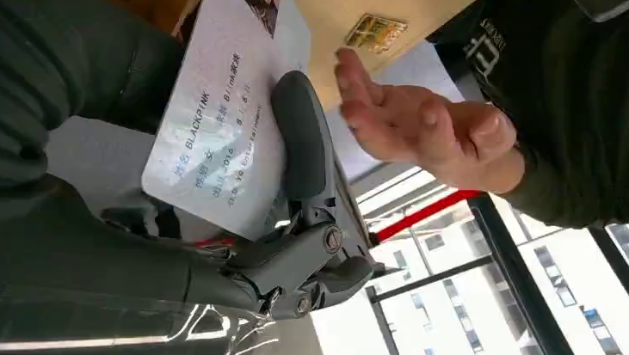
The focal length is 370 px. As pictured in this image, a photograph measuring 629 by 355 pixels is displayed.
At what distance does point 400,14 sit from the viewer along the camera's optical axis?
1.733 feet

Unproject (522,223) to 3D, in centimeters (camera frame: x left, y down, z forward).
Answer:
(-173.1, 38.0, 312.5)

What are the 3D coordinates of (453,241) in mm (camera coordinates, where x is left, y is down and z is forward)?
(-1296, 602, 3501)

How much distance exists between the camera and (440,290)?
11.486 ft

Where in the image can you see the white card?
(220,109)

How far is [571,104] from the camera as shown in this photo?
1.977ft

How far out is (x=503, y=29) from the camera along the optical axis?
691mm

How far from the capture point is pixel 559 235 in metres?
2.97

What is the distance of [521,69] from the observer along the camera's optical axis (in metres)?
0.67

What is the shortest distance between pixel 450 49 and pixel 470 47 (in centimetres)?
7.5

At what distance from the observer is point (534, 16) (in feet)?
2.04

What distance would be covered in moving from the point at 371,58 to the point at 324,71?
0.09 meters

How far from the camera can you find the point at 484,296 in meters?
3.27

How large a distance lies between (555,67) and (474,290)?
3127mm
